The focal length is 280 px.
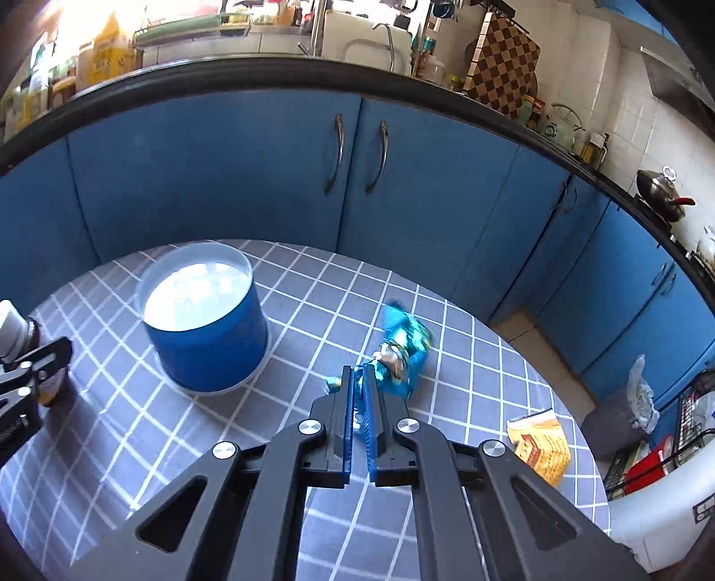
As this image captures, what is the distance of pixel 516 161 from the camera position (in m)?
0.465

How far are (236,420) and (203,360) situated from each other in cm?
3.9

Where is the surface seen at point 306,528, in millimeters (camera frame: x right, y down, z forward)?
(-24, 110, 100)

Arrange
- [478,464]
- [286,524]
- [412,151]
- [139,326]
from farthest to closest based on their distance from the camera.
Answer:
[412,151] → [139,326] → [478,464] → [286,524]

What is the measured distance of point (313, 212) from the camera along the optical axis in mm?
375

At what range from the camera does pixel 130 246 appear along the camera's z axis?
10.53 inches

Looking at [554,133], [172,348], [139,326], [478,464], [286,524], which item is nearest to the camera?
[286,524]

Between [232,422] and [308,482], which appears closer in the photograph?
[308,482]

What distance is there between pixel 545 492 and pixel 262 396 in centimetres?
14.5

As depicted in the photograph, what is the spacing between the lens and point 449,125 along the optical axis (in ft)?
1.146

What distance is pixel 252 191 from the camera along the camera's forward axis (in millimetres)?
309

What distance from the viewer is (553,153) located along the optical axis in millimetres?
490

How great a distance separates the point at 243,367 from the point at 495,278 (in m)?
0.848

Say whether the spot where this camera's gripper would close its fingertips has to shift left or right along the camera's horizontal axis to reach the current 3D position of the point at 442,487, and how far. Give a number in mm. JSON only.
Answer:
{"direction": "right", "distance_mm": 19}

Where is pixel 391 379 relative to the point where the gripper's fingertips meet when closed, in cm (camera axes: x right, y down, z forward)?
(1.8, 0.5, 1.8)

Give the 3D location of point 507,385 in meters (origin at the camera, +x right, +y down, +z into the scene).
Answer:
(0.114, 0.062, 0.180)

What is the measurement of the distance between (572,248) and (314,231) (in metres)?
1.140

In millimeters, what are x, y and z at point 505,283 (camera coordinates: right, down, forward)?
(529, -73, 877)

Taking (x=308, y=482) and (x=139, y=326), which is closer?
(x=308, y=482)

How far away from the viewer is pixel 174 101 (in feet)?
0.600

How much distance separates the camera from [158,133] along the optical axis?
0.649 feet

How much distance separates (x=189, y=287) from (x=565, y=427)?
0.915 ft

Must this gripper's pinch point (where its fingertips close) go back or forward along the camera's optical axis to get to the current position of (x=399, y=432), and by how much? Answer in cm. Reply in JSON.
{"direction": "back", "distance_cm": 5.5}

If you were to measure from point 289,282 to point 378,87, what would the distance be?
279 mm

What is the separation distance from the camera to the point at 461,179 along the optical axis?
0.445 m

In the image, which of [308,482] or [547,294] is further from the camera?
[547,294]

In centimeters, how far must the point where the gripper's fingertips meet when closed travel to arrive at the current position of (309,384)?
4.4
